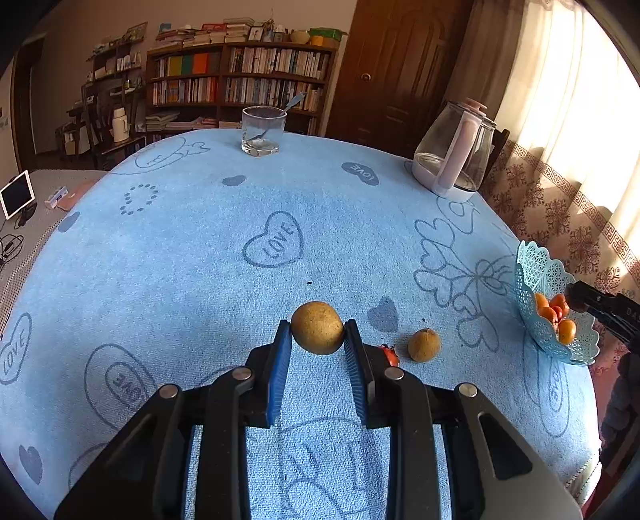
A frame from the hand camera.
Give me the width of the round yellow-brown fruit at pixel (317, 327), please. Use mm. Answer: Around 24 millimetres, I'd say.
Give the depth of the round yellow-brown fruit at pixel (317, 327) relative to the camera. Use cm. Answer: Roughly 11 centimetres from the viewpoint.
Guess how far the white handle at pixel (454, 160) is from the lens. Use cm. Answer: Maybe 33 centimetres.
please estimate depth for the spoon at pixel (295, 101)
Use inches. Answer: Around 12 inches.
